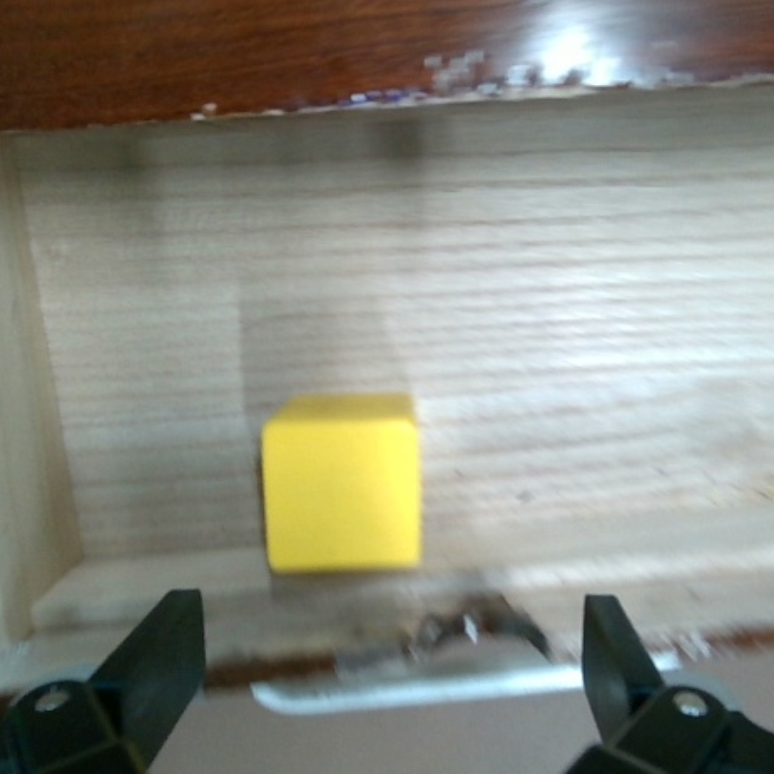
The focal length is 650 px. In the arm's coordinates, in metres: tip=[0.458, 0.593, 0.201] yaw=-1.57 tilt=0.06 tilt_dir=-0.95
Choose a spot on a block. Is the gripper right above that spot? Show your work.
Block: pixel (341, 483)
Going straight down, the gripper lands at: (400, 545)
Error right in the picture ~ -0.019 m
Error up in the picture ~ 0.021 m
Picture right, in the arm's axes = (cos(yaw), sin(yaw)) = (cos(-1.57), sin(-1.57)) = (0.001, -1.000)
Picture up, in the arm's axes = (-sin(yaw), cos(yaw)) = (1.000, 0.001)
Move = error right * picture right + error up * picture up = -0.019 * (0.001, -1.000) + 0.021 * (1.000, 0.001) = (0.021, 0.019) m
Target = tip + move = (0.458, 0.593) + (0.021, 0.019) = (0.479, 0.612) m
Length of the move = sqrt(0.021**2 + 0.019**2) = 0.028 m
Lined up (within 0.02 m)? 0.028 >= 0.02, so no
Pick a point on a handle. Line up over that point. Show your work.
Handle: pixel (457, 681)
Going straight down, the gripper lands at: (400, 545)
Error right in the picture ~ 0.019 m
Error up in the picture ~ -0.050 m
Picture right, in the arm's axes = (cos(yaw), sin(yaw)) = (cos(-1.57), sin(-1.57)) = (0.001, -1.000)
Picture up, in the arm's axes = (-sin(yaw), cos(yaw)) = (1.000, 0.001)
Move = error right * picture right + error up * picture up = 0.019 * (0.001, -1.000) + (-0.050) * (1.000, 0.001) = (-0.050, -0.019) m
Target = tip + move = (0.458, 0.593) + (-0.050, -0.019) = (0.408, 0.574) m
Length of the move = sqrt((-0.050)**2 + (-0.019)**2) = 0.053 m
Lined up to begin with (within 0.02 m)? 0.053 >= 0.02, so no
